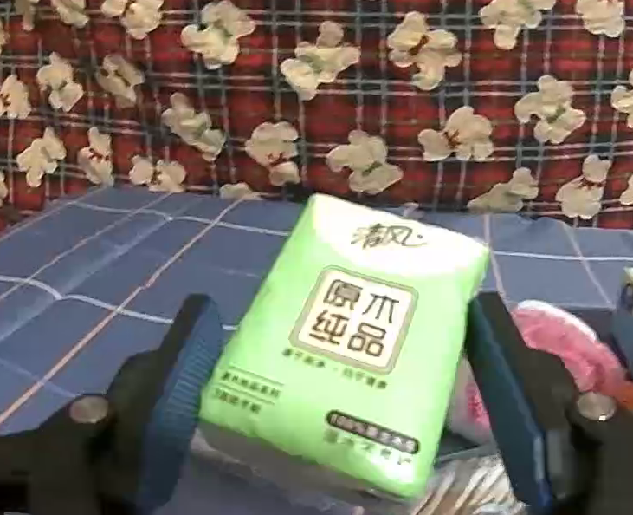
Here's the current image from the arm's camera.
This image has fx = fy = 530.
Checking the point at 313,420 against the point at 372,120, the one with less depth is the point at 313,420.
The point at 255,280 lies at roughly 404 millimetres from the camera.
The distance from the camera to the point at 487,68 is 475 millimetres.
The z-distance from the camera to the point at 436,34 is 464 millimetres.
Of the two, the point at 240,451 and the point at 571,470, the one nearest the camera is the point at 571,470.
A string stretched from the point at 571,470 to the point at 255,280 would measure 345 millimetres.
